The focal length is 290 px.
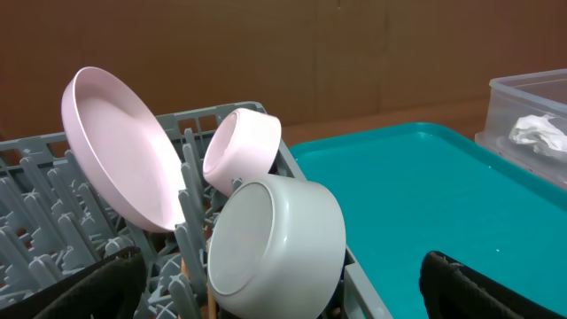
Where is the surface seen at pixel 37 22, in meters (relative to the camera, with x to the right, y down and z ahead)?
(-0.400, -0.223, 0.462)

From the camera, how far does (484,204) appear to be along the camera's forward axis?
0.351 m

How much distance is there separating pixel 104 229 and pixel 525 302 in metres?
0.384

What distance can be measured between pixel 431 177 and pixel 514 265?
156 millimetres

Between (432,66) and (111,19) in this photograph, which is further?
(432,66)

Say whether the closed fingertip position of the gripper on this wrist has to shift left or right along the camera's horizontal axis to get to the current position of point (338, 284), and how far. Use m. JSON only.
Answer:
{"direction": "right", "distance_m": 0.037}

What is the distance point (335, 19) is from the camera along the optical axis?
21.00 inches

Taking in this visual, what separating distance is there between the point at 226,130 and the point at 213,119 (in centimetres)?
12.7

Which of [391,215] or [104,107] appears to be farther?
[391,215]

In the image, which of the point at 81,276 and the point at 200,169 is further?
the point at 200,169

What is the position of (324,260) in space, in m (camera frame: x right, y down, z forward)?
(0.024, 0.061, 0.175)

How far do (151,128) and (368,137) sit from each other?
1.167ft

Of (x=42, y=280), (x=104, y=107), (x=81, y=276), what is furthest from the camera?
(x=104, y=107)

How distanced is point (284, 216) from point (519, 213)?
1.038 ft

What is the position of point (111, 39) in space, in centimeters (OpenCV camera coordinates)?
(-29.8, -20.8, 49.1)

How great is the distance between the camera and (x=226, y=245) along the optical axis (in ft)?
0.683

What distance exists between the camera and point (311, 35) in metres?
0.540

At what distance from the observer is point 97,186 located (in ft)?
0.703

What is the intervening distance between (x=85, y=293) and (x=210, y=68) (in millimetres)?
524

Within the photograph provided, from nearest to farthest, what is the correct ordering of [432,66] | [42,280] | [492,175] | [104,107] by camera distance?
[42,280] → [104,107] → [492,175] → [432,66]

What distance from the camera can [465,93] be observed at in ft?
2.178

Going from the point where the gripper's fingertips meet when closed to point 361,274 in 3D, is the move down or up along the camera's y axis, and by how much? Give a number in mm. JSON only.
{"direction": "down", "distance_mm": 33}

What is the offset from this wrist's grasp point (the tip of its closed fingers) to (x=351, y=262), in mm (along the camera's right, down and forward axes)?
(43, 30, 84)

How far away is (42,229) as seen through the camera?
0.328 meters

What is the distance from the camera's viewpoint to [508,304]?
62 mm

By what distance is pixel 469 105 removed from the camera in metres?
0.637

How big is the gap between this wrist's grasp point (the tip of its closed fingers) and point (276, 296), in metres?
0.086
